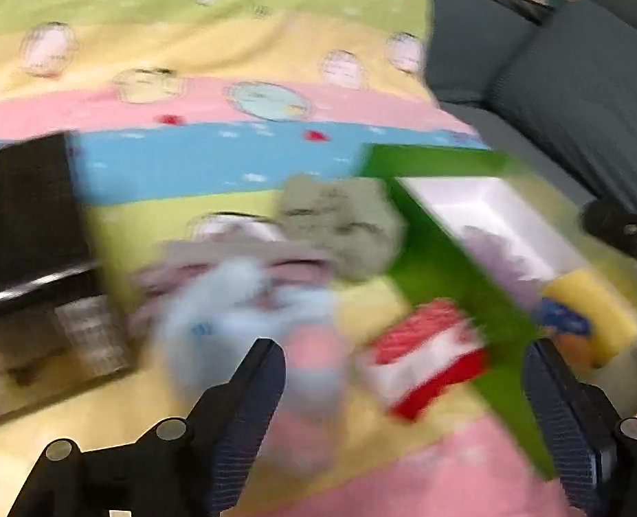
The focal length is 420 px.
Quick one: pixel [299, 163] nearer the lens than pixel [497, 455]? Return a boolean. false
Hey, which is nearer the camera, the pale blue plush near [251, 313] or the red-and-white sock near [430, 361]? pale blue plush
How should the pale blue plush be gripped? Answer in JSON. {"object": "pale blue plush", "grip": "gentle but secure", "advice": "close the jaws around its soft body and lift slowly"}
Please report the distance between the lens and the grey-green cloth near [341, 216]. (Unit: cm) 29.6
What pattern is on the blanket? Coloured stripes with cartoon faces
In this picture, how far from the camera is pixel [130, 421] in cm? 20.2
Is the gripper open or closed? The gripper is open.
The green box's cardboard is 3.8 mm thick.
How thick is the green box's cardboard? The green box's cardboard is 3.8 mm thick.
